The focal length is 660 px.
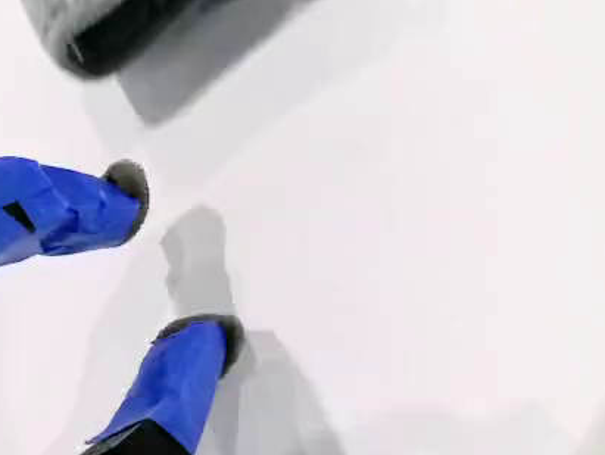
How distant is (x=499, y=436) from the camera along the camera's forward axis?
0.124m

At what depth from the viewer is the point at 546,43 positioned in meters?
0.122

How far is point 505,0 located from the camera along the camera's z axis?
12.7 cm

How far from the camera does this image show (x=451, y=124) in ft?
0.433

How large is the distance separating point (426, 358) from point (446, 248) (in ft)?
0.072

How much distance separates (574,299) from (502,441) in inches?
1.15

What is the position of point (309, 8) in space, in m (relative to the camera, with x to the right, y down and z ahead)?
(0.001, -0.047, 0.144)

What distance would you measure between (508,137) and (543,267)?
25 mm

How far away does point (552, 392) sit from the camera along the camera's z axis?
11.9 cm

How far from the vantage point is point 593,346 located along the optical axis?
0.378 feet

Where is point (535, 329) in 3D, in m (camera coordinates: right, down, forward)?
(0.042, 0.018, 0.121)

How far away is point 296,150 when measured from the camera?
0.472 ft

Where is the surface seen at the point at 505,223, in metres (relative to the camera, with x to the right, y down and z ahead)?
(0.037, -0.001, 0.125)

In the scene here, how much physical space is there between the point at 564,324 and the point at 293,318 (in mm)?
54

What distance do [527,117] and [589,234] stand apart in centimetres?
2.4

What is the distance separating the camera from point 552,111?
12.1 centimetres

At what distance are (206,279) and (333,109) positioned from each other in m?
0.048

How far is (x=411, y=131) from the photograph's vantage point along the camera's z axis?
0.444ft
